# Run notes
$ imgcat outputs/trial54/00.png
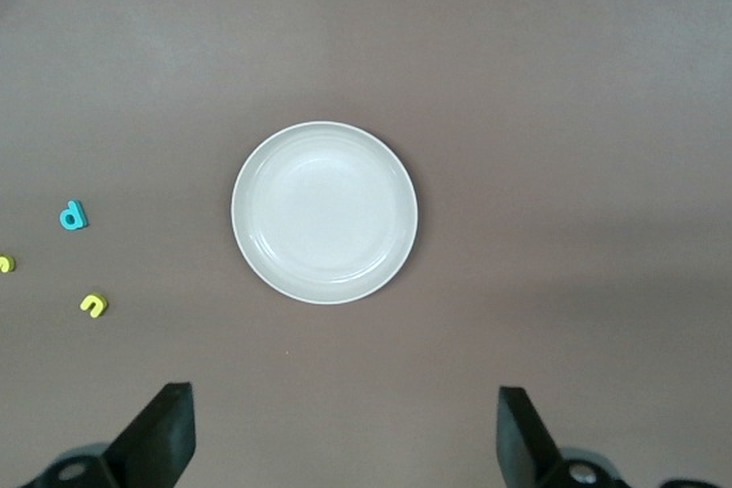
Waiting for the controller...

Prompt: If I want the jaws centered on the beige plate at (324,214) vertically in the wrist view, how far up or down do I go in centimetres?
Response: up 0.9 cm

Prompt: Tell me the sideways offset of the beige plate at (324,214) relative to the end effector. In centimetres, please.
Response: left 5.1 cm

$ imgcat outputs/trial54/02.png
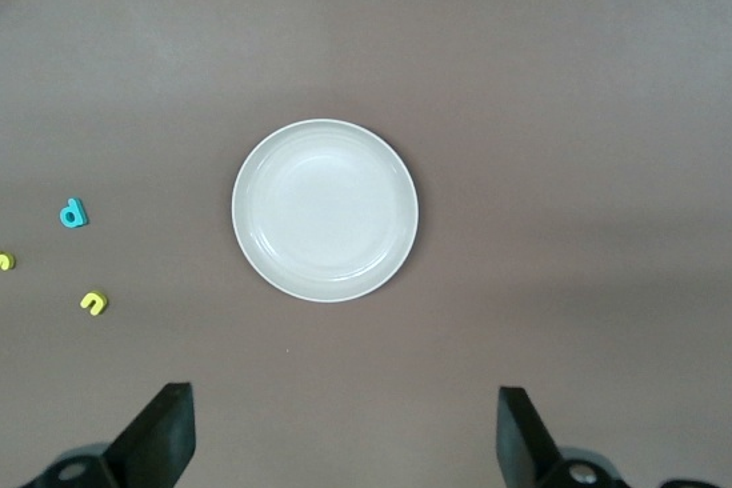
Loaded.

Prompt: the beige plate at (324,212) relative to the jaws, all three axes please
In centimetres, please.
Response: left 5.1 cm / up 1.0 cm / forward 40.6 cm

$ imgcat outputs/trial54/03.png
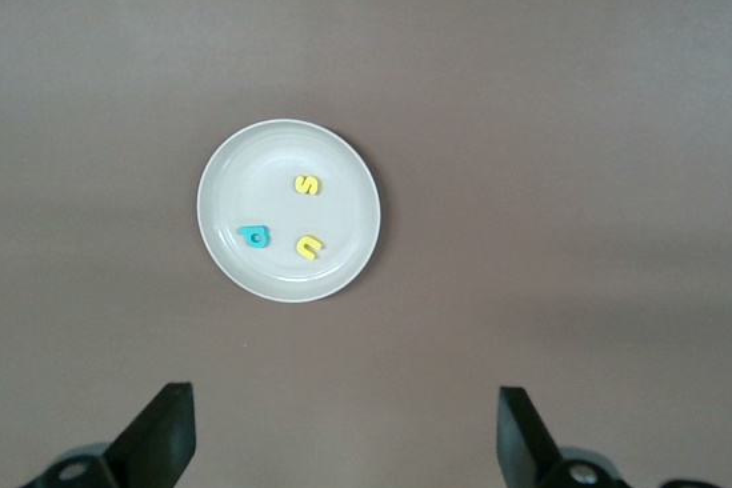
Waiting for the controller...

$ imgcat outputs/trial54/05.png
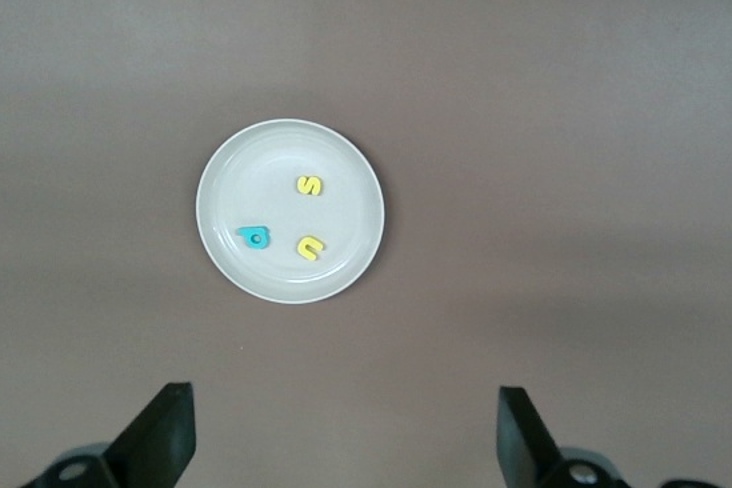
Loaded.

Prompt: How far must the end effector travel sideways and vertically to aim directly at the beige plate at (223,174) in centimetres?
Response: left 15.7 cm / up 5.3 cm

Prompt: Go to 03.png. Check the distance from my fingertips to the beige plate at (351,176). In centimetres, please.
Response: 39.5 cm

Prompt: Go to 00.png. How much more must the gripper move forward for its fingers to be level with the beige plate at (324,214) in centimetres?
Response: 40.7 cm

